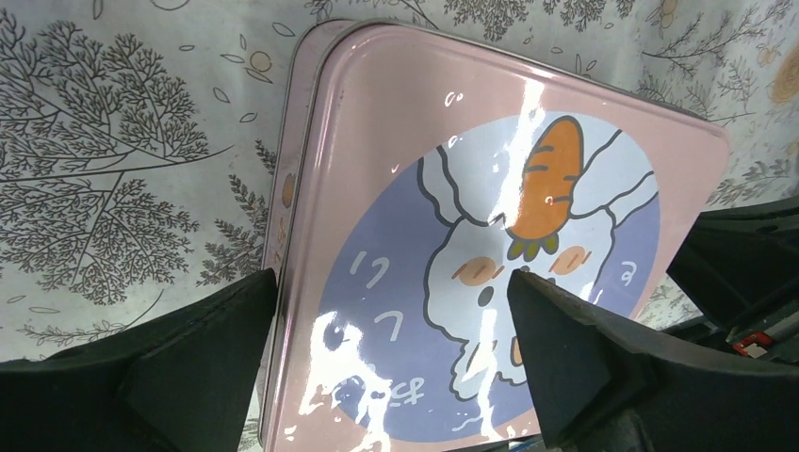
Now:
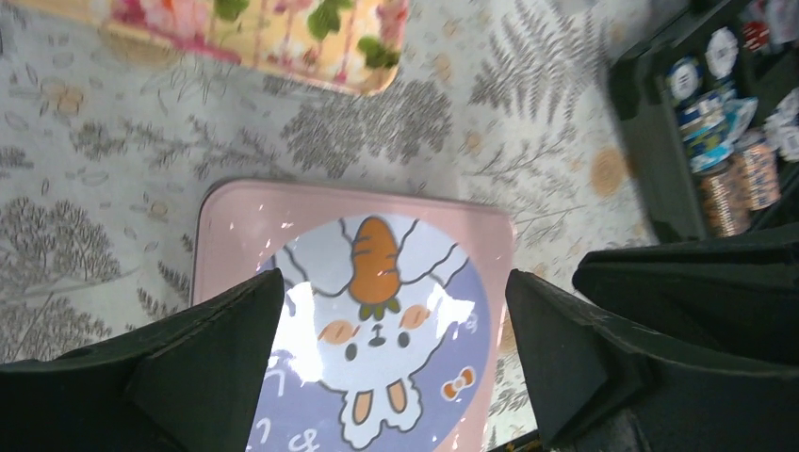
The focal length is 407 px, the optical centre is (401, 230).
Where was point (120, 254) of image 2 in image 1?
[208, 125]
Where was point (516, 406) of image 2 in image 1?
hidden
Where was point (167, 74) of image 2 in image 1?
out of view
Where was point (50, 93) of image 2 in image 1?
out of view
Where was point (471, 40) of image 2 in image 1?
out of view
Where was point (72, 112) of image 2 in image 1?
out of view
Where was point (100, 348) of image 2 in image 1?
on the gripper
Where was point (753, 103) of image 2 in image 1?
out of view
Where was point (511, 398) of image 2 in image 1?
hidden
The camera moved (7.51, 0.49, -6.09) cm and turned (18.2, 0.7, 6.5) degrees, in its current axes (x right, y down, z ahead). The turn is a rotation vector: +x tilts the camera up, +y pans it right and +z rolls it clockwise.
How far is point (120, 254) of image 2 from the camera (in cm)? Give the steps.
Match in image 1: (208, 125)
Lens distortion: small
Without the rotation = (208, 125) rotated by (-18.2, -0.7, -6.5) degrees = (203, 278)
Parallax in x = 203 - 120 = 83 px
Pixels from centre = 203 - 401 = -198 px
Depth = (focal length · move right - pixels from centre · move ahead) / parallax = (407 · 7.51 - (-198) · (-6.09)) / 83 = (3056.57 - 1205.82) / 83 = 1850.75 / 83 = 22.3 cm
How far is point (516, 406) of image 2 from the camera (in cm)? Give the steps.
Match in image 1: hidden, so can't triangulate
Depth ≈ 36.5 cm
